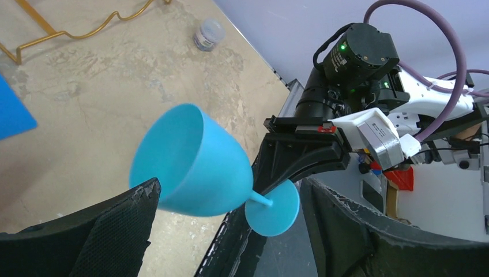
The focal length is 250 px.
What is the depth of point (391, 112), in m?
0.386
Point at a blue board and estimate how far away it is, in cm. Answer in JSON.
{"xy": [17, 121], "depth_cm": 34.3}
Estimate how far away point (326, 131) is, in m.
0.270
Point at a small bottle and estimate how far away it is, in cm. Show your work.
Pixel: (209, 34)
Edges: (197, 46), (219, 23)
Size in pixels = √((219 − 197)² + (46 − 23)²) = 32 px
Real size ≈ 7.6 cm
Depth = focal length × real size / size in pixels = 250 × 7.6 / 32 = 59.4 cm
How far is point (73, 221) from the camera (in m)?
0.083
